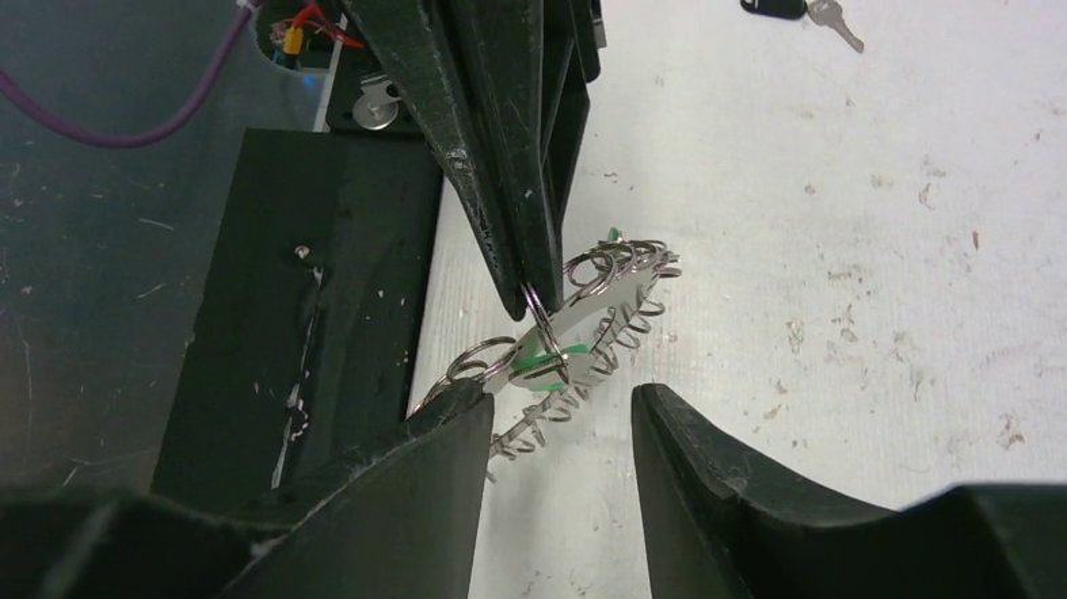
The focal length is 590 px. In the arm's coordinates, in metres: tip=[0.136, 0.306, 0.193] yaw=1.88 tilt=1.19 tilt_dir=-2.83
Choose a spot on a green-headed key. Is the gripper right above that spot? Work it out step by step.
Green-headed key: pixel (548, 358)
Spot straight below the gripper: (564, 464)
Offset right in the picture ≈ -0.004 m
Offset up in the picture ≈ 0.015 m
Picture right, in the arm's axes = (cos(yaw), sin(yaw)) = (cos(1.88), sin(1.88)) = (-0.304, 0.953)
Picture up, in the arm's axes = (-sin(yaw), cos(yaw)) = (-0.953, -0.304)
Move = offset right * picture right + offset up * picture up = -0.004 * (-0.304, 0.953) + 0.015 * (-0.953, -0.304) = (-0.013, -0.008) m
Target = tip + move = (0.136, 0.306) + (-0.013, -0.008) = (0.123, 0.298) m
Length of the move = sqrt((-0.013)^2 + (-0.008)^2) = 0.015 m
Lined up (within 0.02 m)? 0.015 < 0.02, so yes
